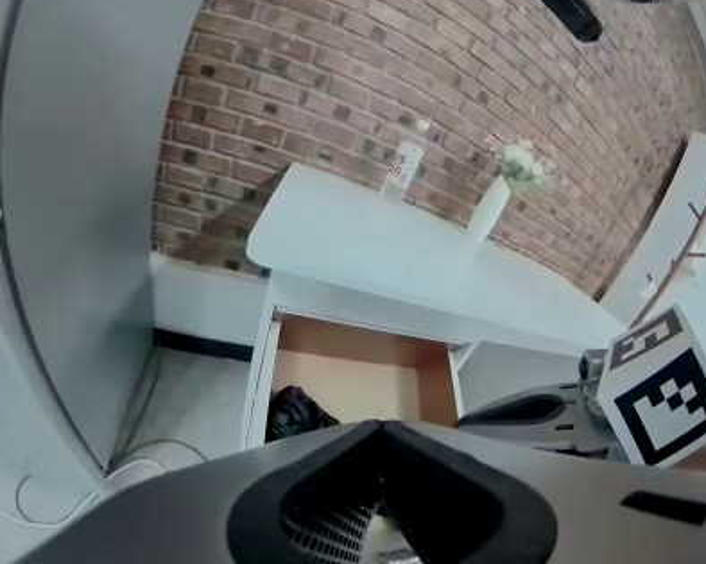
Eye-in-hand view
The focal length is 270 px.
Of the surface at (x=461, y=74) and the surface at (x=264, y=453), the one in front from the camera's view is the surface at (x=264, y=453).
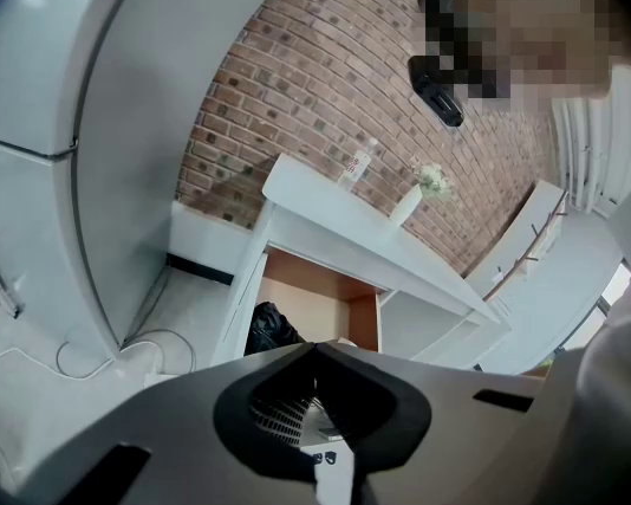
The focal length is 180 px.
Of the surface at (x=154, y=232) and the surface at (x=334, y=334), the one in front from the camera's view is the surface at (x=334, y=334).
